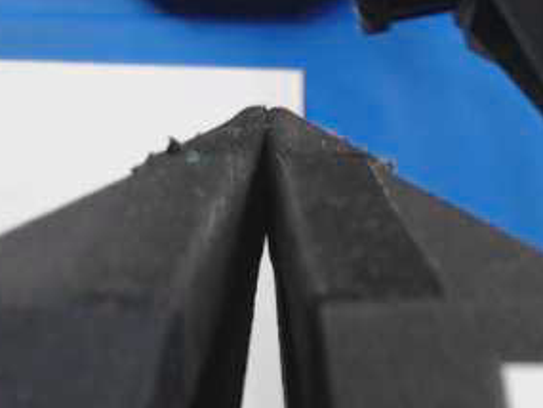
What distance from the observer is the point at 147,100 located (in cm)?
67.6

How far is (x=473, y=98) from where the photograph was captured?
0.691 metres

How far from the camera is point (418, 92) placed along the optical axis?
0.695 m

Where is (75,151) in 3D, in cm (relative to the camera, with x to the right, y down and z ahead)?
(-10.0, -2.6, 63.3)

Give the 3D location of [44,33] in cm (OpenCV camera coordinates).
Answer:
(-13.7, -10.2, 74.3)

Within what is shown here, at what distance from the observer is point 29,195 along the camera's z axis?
60.1 cm

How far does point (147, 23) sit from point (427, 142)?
7.91 inches

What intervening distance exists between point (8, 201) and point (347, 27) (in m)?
0.607

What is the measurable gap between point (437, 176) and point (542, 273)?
56.6 centimetres

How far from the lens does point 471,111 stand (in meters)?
0.682

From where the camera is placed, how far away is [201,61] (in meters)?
0.715

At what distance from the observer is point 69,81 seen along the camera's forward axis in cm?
69.0

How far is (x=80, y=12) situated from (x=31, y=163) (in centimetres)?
17.4

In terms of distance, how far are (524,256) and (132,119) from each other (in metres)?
0.591

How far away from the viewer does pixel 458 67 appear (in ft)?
2.355

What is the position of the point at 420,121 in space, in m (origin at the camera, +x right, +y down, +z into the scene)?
(0.081, -0.044, 0.674)

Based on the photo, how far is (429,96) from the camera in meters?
0.692
